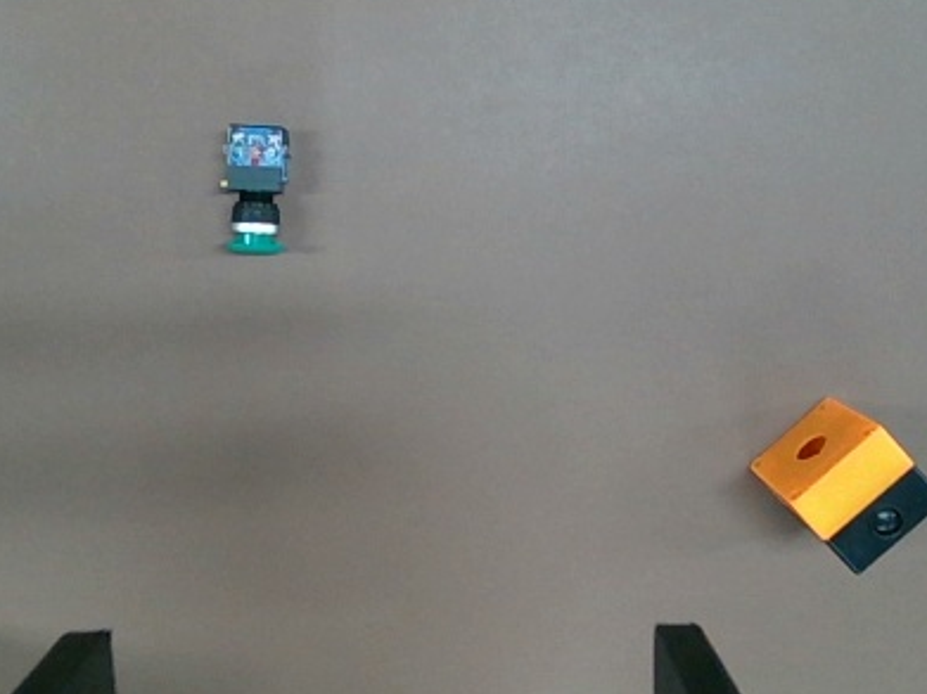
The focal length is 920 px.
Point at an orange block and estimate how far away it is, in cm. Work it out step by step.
Pixel: (833, 460)
Edge pixels: (788, 504), (878, 424)
Apparent size = sqrt((878 - 788)**2 + (504 - 424)**2) = 120 px
Physical size ~ 7.3 cm
Depth = focal length * physical size / apparent size = 920 * 7.3 / 120 = 56.0 cm
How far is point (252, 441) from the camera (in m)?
0.615
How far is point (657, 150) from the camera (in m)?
0.592
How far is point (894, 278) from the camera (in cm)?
60.7
